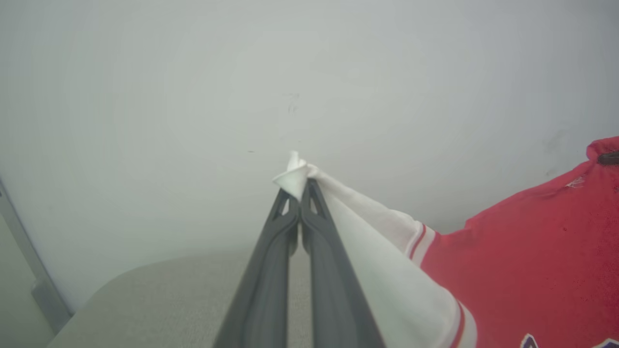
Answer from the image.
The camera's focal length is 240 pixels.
Q1. Which of these two is further from the camera: the spot at column 566, row 17, the spot at column 196, row 309?
A1. The spot at column 566, row 17

Q2. The spot at column 115, row 55 and the spot at column 533, row 131: which is further from the camera?
A2. The spot at column 533, row 131

Q3. How far from the spot at column 169, row 157 is the spot at column 566, row 17? No need to be exact.
A3. 1007mm

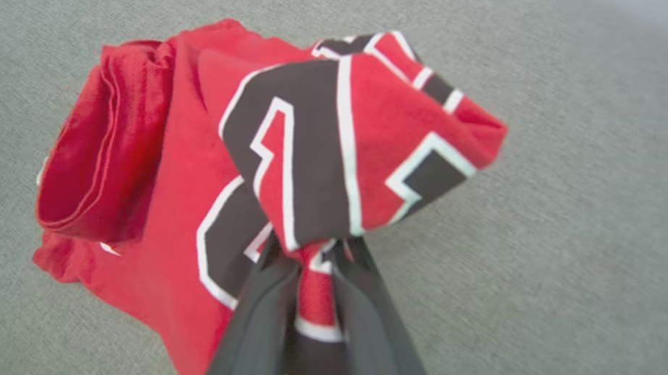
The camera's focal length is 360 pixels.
Q4. Which of these two is further from the camera: the spot at column 327, row 226, the spot at column 576, row 86?
A4. The spot at column 576, row 86

Q5. The spot at column 661, row 290 and the spot at column 159, row 92: which is further from the camera?
A5. The spot at column 661, row 290

Q6. How far from the garment at column 167, row 179 is the spot at column 90, row 14? No need to be exact.
A6. 233mm

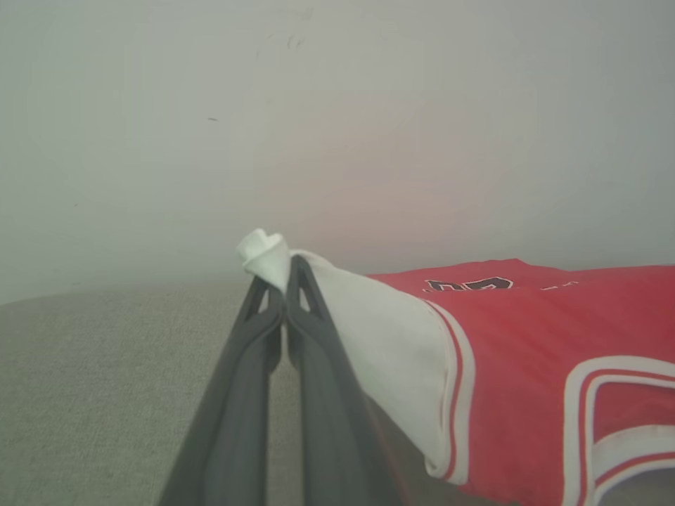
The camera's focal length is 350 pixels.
Q7. Which of these two is further from the camera: the spot at column 48, row 447, the pale wall at column 271, row 106?
A7. The pale wall at column 271, row 106

Q8. How far from the spot at column 359, row 216 is the pale wall at column 271, row 106? No need to be exact.
A8. 209mm

